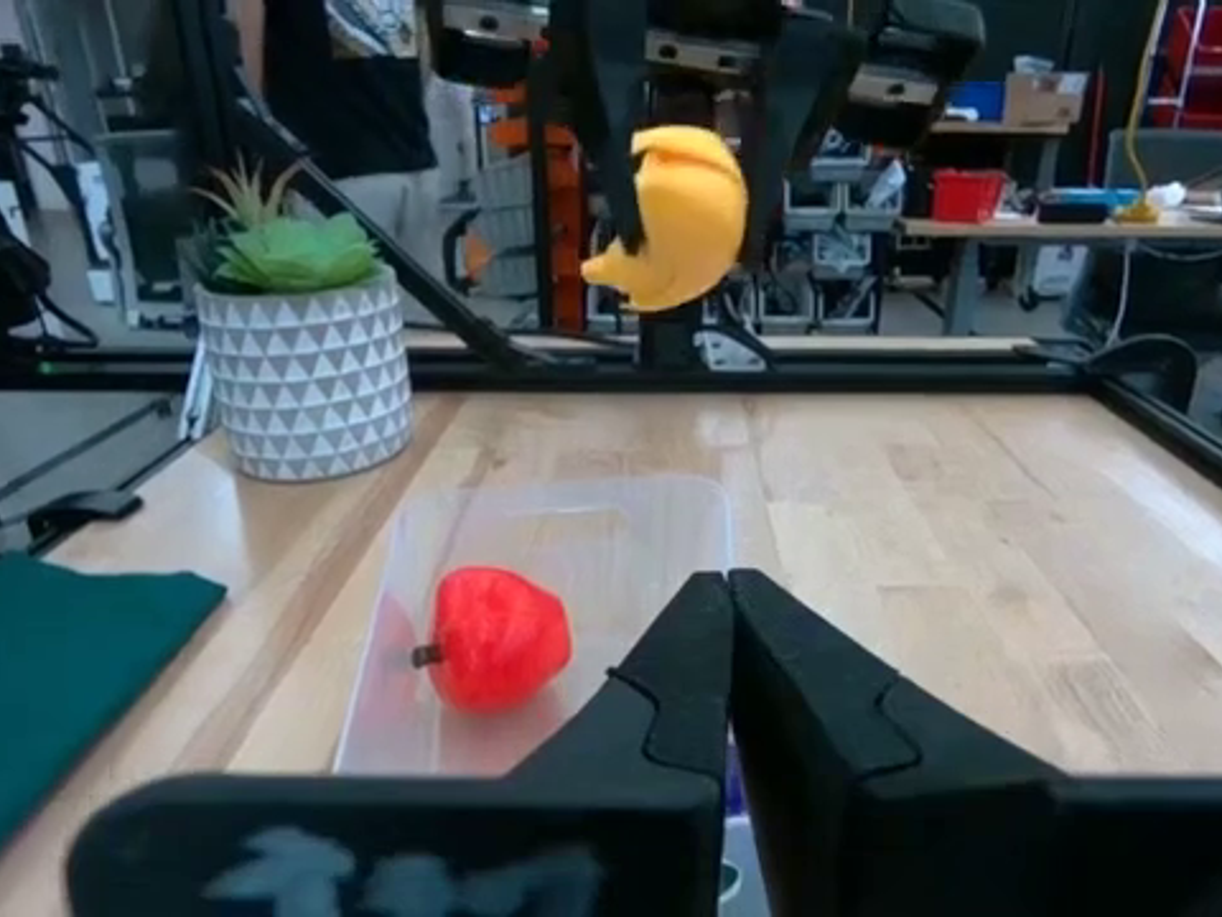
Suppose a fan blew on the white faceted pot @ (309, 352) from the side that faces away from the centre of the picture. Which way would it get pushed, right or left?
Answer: Right
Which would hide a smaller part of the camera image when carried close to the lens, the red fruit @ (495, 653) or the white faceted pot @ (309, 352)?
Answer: The red fruit
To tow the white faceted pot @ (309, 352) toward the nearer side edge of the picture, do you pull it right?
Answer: No
